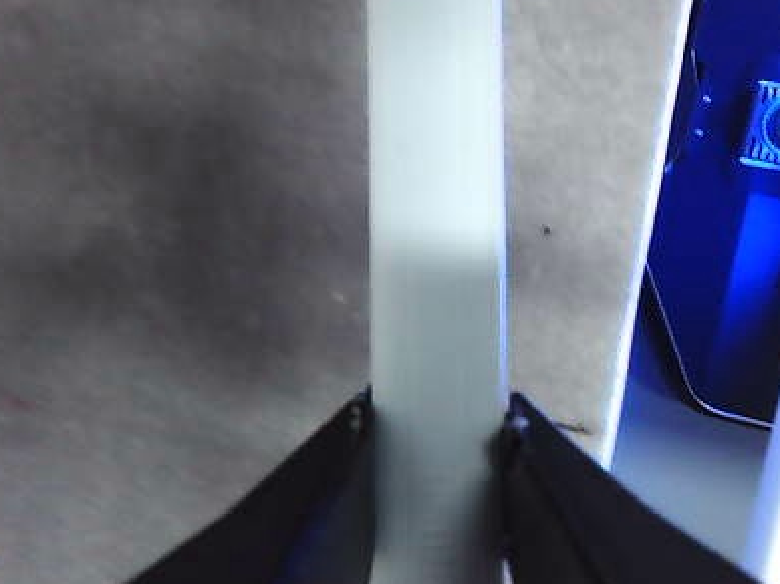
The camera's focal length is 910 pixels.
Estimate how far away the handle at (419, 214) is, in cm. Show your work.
Physical span ≈ 1.8 cm
Edges: (370, 215), (507, 214)
Span in the image = sqrt((507 - 370)^2 + (215 - 214)^2) = 137 px
Depth = focal length * physical span / span in the image = 910 * 1.8 / 137 = 12.0 cm
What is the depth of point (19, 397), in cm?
23.8
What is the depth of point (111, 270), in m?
0.23
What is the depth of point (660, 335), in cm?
97.5
